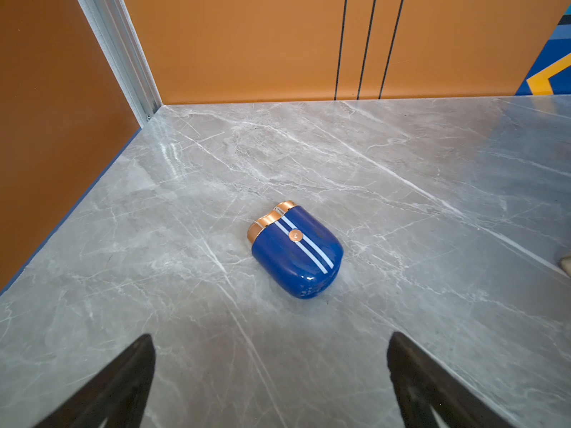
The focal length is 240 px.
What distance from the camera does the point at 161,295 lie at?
184 millimetres

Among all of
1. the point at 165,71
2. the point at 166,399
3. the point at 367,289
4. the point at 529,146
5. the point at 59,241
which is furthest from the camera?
the point at 165,71

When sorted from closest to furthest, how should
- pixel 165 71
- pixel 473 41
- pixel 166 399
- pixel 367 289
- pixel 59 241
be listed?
pixel 166 399 < pixel 367 289 < pixel 59 241 < pixel 473 41 < pixel 165 71

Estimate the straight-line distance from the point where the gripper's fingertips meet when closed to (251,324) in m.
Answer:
0.079

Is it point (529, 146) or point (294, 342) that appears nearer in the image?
point (294, 342)

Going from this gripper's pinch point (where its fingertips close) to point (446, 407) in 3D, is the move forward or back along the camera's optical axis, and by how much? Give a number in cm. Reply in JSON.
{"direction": "back", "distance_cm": 2.5}

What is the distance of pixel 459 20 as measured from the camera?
0.335m

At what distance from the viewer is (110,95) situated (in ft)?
1.159

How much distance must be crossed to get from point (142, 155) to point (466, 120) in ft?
1.403

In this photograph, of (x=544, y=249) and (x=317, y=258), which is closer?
(x=317, y=258)

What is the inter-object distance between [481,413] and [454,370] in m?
0.107

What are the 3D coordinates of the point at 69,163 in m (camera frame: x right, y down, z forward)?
(-0.273, -0.060, 0.286)

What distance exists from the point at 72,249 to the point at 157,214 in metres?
0.079

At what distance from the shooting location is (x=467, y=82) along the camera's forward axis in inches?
15.37

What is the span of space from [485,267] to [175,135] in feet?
1.207

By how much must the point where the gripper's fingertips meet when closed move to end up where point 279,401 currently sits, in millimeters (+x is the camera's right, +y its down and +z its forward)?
(2, 53, 45)

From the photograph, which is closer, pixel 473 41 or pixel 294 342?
pixel 294 342

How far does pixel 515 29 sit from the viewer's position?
0.340 m

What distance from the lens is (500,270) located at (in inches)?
7.46

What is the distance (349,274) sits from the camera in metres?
0.190

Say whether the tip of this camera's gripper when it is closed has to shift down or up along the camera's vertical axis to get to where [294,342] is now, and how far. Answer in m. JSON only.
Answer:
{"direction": "down", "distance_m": 0.031}

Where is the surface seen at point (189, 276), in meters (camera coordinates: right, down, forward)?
(-0.079, 0.048, 0.193)

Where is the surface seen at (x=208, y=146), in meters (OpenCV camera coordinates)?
(-0.103, -0.085, 0.312)

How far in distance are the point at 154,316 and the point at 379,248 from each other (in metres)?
0.183

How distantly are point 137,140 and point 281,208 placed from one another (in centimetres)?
26.5

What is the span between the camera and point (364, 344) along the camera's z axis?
6.29 inches

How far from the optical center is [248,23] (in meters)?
0.346
